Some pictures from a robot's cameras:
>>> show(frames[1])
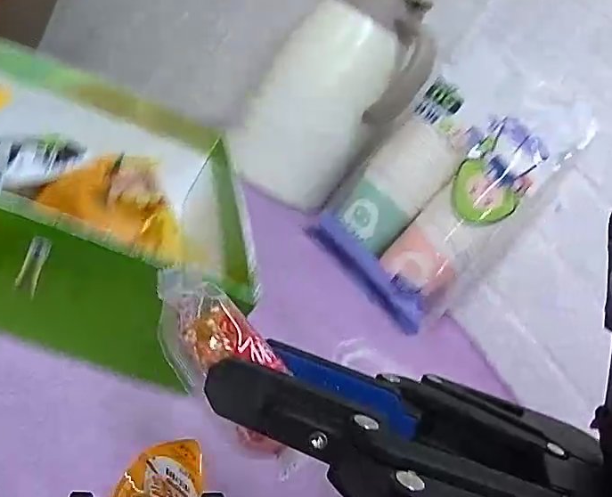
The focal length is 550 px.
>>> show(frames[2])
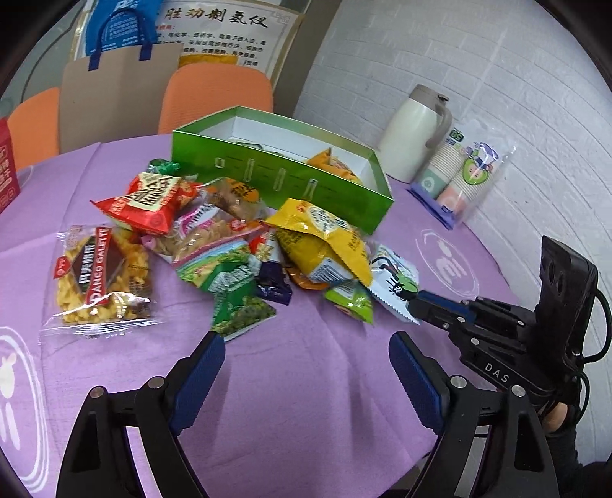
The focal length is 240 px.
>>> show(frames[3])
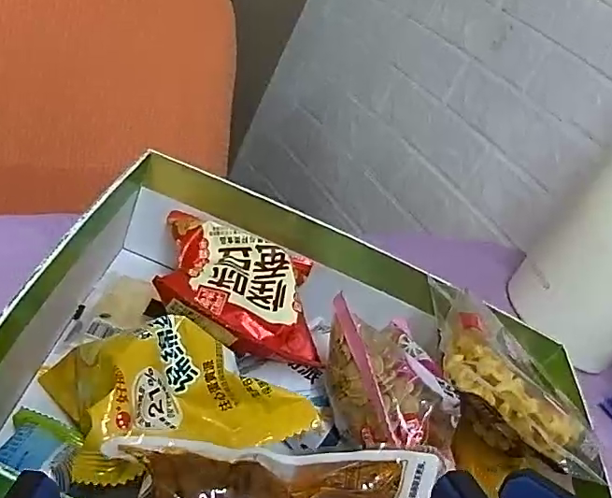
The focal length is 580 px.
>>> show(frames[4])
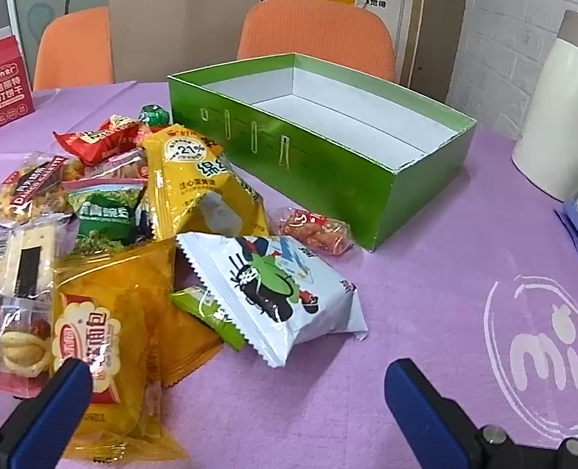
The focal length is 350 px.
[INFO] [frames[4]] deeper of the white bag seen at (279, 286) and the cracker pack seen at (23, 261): cracker pack
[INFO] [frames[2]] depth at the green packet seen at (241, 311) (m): 0.148
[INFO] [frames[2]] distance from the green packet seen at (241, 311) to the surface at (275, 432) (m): 0.085
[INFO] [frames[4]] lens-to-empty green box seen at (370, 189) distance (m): 0.227
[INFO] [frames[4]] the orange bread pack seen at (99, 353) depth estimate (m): 0.118
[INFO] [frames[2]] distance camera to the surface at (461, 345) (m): 0.139
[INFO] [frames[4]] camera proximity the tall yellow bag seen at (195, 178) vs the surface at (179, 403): surface at (179, 403)
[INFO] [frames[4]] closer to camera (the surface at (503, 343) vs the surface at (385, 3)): surface at (503, 343)
